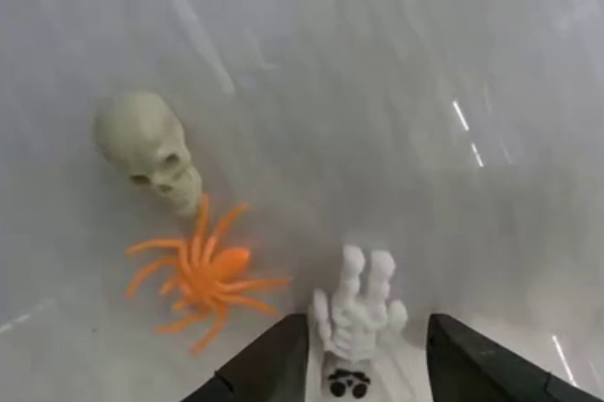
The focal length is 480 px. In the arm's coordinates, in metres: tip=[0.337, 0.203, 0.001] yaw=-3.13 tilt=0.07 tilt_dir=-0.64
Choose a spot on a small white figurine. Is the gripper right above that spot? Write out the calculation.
Small white figurine: pixel (359, 322)
Going straight down, the gripper lands at: (376, 337)
Gap right in the picture ≈ -0.004 m
Gap up in the picture ≈ 0.004 m
Picture right, in the arm's axes = (cos(yaw), sin(yaw)) = (cos(-3.13), sin(-3.13)) = (-1.000, -0.012)
Picture up, in the arm's axes = (-sin(yaw), cos(yaw)) = (0.012, -1.000)
Move = gap right × picture right + gap up × picture up = -0.004 × (-1.000, -0.012) + 0.004 × (0.012, -1.000) = (0.004, -0.004) m
Target = tip + move = (0.337, 0.203) + (0.004, -0.004) = (0.341, 0.199) m
Length of the move = √(0.004² + (-0.004)²) = 0.006 m
Lined up (within 0.02 m)? 0.006 < 0.02, so yes
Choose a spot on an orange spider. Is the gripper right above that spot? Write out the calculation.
Orange spider: pixel (204, 275)
Going straight down, the gripper lands at: (376, 337)
Gap right in the picture ≈ -0.040 m
Gap up in the picture ≈ 0.014 m
Picture right, in the arm's axes = (cos(yaw), sin(yaw)) = (cos(-3.13), sin(-3.13)) = (-1.000, -0.012)
Picture up, in the arm's axes = (-sin(yaw), cos(yaw)) = (0.012, -1.000)
Move = gap right × picture right + gap up × picture up = -0.040 × (-1.000, -0.012) + 0.014 × (0.012, -1.000) = (0.040, -0.014) m
Target = tip + move = (0.337, 0.203) + (0.040, -0.014) = (0.377, 0.189) m
Length of the move = √(0.040² + (-0.014)²) = 0.042 m
Lined up (within 0.02 m)? 0.042 ≥ 0.02, so no
